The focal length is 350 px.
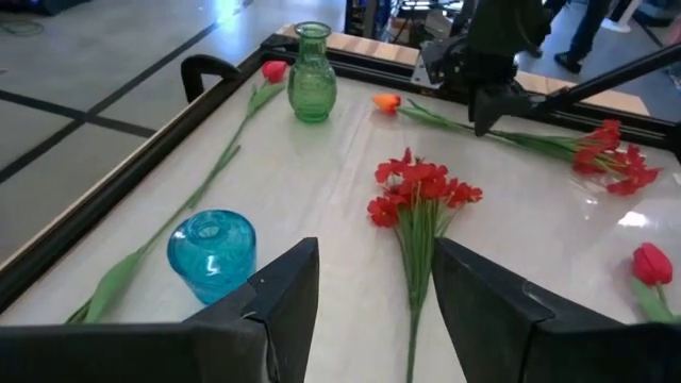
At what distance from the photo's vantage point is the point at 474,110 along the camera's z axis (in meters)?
0.446

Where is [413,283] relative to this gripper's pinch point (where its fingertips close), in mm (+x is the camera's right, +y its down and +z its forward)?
(61, 71, 242)

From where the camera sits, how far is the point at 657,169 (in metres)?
0.464

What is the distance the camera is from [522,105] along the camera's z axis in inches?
15.55

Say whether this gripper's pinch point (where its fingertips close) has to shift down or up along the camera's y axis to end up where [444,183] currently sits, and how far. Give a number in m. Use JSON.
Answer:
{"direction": "up", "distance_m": 0.032}

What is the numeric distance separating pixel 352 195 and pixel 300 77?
18.7 cm

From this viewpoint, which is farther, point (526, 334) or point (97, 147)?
point (97, 147)

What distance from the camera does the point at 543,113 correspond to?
580 millimetres

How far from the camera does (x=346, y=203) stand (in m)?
0.425

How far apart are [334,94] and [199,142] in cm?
20.5

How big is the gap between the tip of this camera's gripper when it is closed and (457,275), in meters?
0.029

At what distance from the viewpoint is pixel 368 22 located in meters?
2.106

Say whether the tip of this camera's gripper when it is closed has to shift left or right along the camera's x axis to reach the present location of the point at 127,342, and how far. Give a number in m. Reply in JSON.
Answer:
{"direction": "left", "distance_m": 0.033}

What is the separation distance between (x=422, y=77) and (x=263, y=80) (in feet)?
0.934

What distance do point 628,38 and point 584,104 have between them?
3.622 m

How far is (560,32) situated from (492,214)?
3.585 metres

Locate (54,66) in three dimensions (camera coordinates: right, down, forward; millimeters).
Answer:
(-1805, -802, 2127)

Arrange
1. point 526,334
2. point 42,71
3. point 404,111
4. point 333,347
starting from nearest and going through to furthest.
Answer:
point 526,334, point 333,347, point 404,111, point 42,71

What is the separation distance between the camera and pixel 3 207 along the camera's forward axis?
4.513 feet

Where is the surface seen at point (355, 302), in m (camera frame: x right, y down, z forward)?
(0.012, 0.106, 0.338)

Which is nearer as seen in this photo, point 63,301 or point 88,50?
point 63,301

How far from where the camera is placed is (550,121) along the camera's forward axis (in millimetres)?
580

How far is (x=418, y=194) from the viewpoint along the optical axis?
388mm

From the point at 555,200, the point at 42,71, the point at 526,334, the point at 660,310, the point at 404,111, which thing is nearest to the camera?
the point at 526,334

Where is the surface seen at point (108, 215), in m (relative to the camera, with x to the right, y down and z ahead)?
(-0.265, 0.023, 0.383)

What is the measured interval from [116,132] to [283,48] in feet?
4.914
